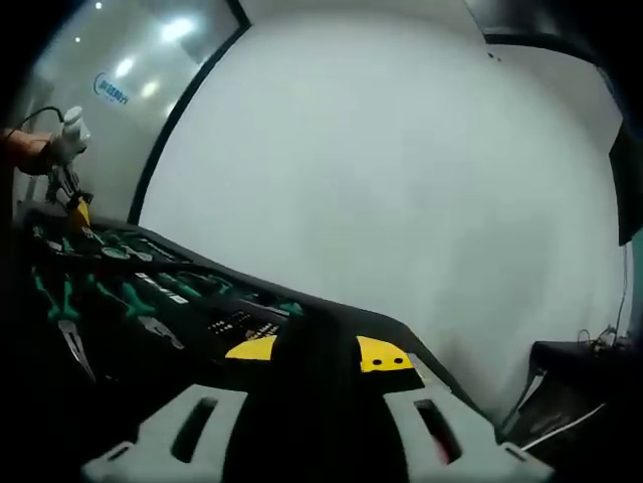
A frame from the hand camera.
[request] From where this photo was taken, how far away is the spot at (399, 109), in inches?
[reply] roughly 24.5 in
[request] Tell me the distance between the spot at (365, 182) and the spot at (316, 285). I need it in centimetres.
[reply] roughly 34.5 cm
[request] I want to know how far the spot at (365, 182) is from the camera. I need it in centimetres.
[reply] roughly 62.7 cm
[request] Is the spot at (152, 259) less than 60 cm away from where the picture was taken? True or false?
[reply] true
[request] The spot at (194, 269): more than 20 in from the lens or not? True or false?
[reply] false
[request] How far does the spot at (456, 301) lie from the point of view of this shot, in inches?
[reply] roughly 21.5 in
